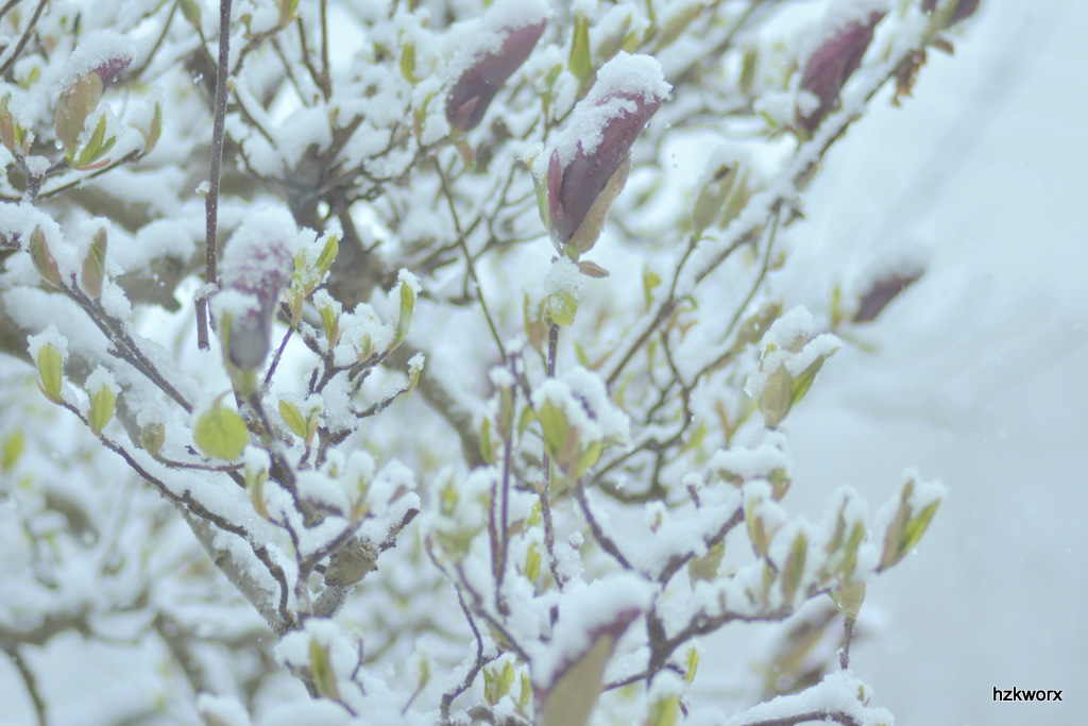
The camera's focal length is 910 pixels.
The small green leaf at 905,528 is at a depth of 267 millimeters.
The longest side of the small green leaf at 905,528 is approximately 27 millimeters.
